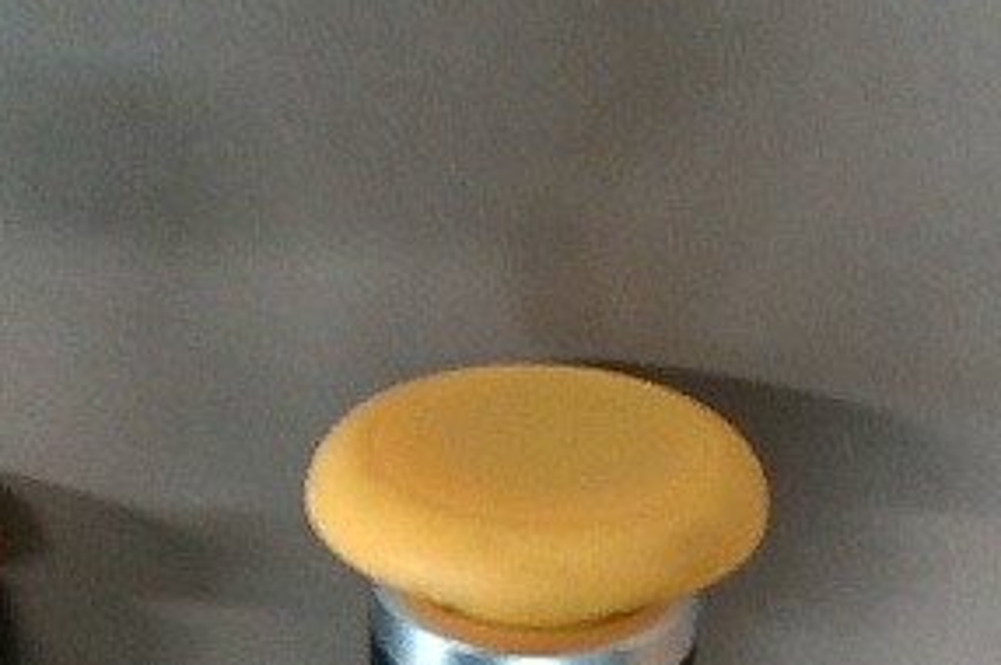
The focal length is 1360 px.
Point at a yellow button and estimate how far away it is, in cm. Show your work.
Position in the image: (519, 491)
Edges: (306, 497), (764, 497)
Apparent size = 764 - 306 = 458 px
Real size ≈ 3.8 cm
Depth = focal length × real size / apparent size = 1360 × 3.8 / 458 = 11.3 cm
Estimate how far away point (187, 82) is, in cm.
12.5
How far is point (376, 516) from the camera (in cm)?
10.8
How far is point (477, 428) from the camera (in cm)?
11.7
